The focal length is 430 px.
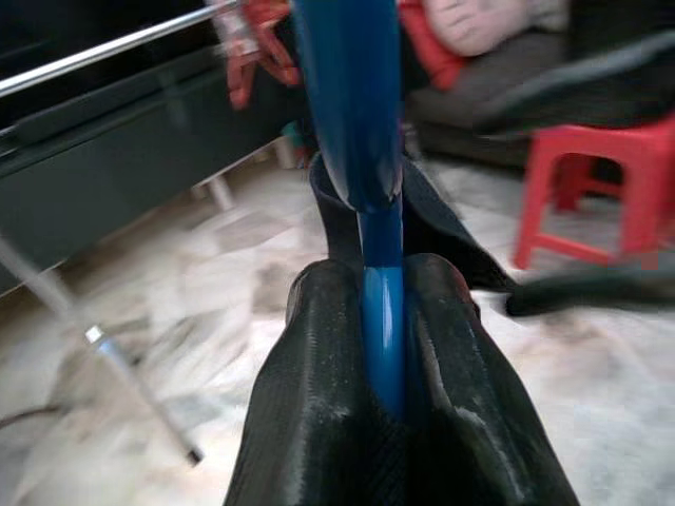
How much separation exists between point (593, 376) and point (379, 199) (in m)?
1.052

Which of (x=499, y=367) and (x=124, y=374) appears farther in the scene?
(x=124, y=374)

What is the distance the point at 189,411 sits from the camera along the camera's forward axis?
109.3 cm

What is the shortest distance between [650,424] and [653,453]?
5.6 cm

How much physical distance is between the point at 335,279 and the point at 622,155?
1044mm

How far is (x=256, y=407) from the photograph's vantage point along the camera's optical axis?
6.1 cm

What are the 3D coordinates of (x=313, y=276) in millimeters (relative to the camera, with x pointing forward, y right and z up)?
(85, -5, -5)

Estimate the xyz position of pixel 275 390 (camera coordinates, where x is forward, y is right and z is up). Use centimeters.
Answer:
(6.1, -0.9, -2.0)

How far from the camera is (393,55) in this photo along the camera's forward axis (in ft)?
0.198

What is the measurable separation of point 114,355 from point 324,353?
101.2 centimetres

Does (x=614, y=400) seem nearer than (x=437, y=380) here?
No

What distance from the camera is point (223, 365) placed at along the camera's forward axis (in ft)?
3.905

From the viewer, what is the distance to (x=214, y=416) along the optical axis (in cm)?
106.3

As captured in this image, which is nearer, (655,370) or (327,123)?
(327,123)

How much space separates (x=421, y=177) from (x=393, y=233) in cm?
6.2

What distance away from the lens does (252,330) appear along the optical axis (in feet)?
4.162

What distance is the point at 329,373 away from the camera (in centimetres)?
6.1

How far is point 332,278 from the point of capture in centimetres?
8.3

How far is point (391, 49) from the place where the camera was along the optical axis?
0.060 meters

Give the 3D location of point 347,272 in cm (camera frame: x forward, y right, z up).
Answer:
(8.7, 0.1, -0.5)
